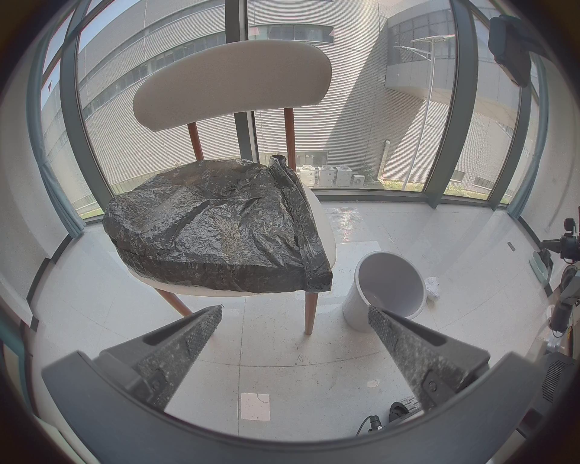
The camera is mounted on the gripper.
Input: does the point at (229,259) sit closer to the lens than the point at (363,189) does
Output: yep
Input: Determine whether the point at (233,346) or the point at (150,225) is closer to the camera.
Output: the point at (150,225)
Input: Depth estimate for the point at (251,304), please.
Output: 22.9 inches
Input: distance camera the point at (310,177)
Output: 42.1 inches
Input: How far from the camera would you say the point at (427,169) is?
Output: 39.7 inches
